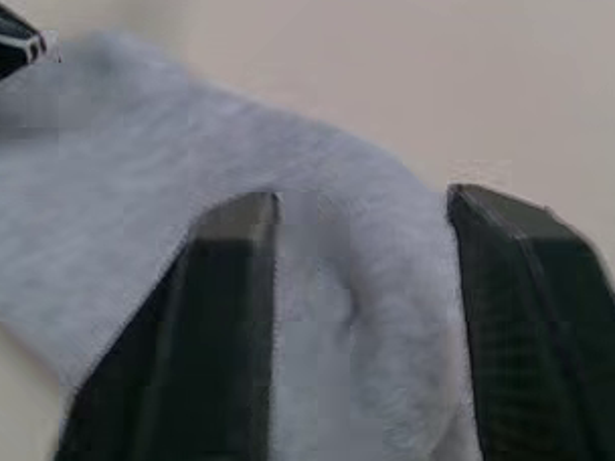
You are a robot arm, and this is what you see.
distance camera the spot at (41,61)
(A) 0.238 meters (B) 0.142 meters
(A)
How far is the spot at (355,148) from where the picture was taken?
(A) 0.323 meters (B) 0.175 meters (C) 0.094 meters
(B)
Find the distance between the spot at (261,241) and the spot at (440,425).
(A) 0.054 meters (B) 0.084 meters
(A)
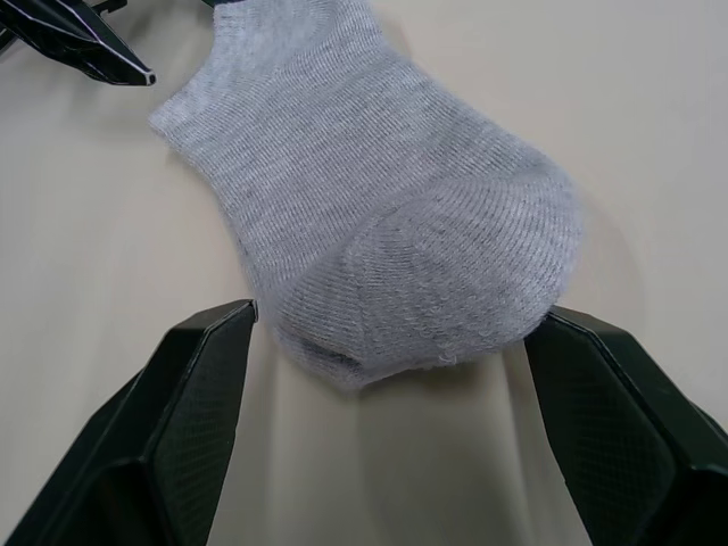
distance camera the spot at (193,192)
(A) 0.109 meters (B) 0.275 meters (C) 0.069 meters (D) 0.173 meters
(D)
How far is the spot at (304,350) from where the picture was taken?
(A) 0.112 meters (B) 0.056 meters
(A)
Find the distance between the spot at (193,192) and the spot at (514,299).
(A) 0.138 meters (B) 0.663 meters (C) 1.453 meters (D) 0.302 meters
(A)
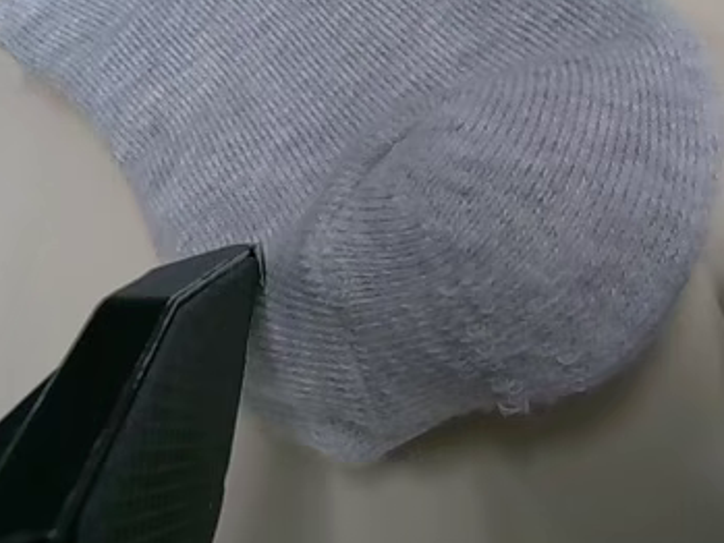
distance camera the spot at (131,417)
(A) 0.035 meters (B) 0.130 meters (C) 0.018 meters (D) 0.068 meters
(D)
How far is the spot at (432,398) from where the picture was taken?
(A) 0.102 meters (B) 0.055 meters
(A)
Find the distance between the spot at (432,398) and the spot at (484,343).
0.014 meters
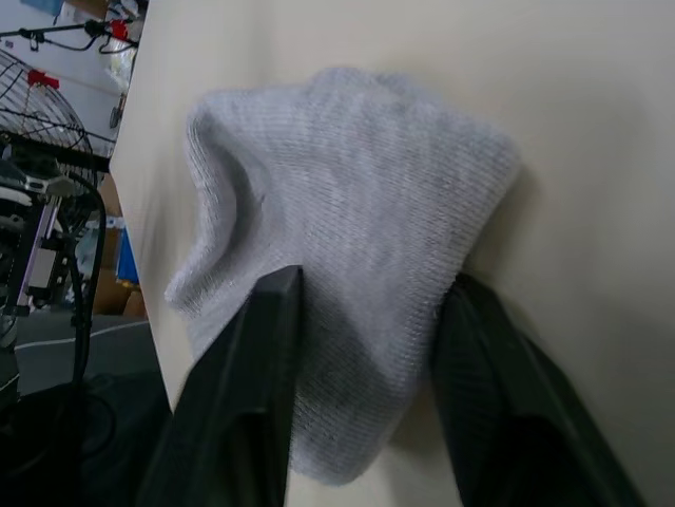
distance camera the spot at (229,250)
(A) 0.223 meters (B) 0.373 meters (C) 0.079 meters (D) 0.133 meters
(D)
How far is the spot at (363,242) from where the picture was taken?
(A) 0.081 meters (B) 0.281 meters (C) 0.523 meters (D) 0.151 meters
(A)
Find the distance between the spot at (389,311) and the spot at (234,177).
(A) 0.044 meters (B) 0.019 meters (C) 0.068 meters (D) 0.029 meters
(C)
